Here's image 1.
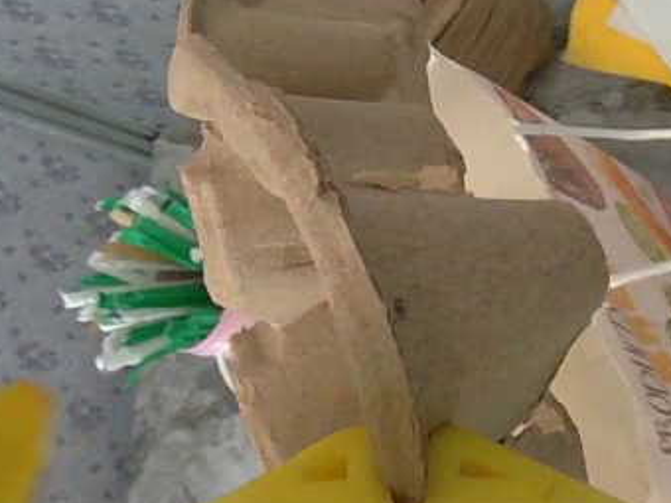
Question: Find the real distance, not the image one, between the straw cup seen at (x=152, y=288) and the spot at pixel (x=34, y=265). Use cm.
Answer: 39.1 centimeters.

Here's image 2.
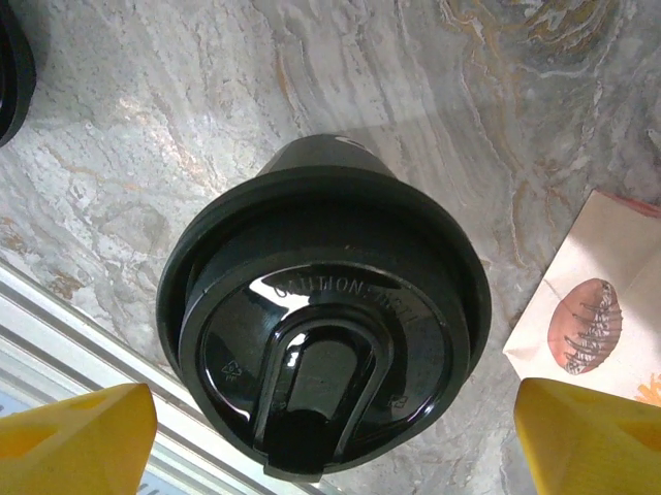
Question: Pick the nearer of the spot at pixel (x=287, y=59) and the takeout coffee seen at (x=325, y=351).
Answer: The takeout coffee seen at (x=325, y=351).

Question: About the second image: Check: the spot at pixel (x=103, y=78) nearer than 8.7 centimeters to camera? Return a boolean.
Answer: False

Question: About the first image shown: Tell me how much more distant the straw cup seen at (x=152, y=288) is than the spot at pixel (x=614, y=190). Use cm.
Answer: 21.8 centimeters.

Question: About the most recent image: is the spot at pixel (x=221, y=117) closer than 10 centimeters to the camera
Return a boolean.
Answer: False

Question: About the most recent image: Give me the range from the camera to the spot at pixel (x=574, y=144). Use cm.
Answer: 19.5 centimeters.

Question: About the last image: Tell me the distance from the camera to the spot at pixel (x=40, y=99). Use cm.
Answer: 18.2 centimeters.

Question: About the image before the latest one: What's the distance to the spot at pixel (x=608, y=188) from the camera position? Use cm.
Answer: 36.6 centimeters.

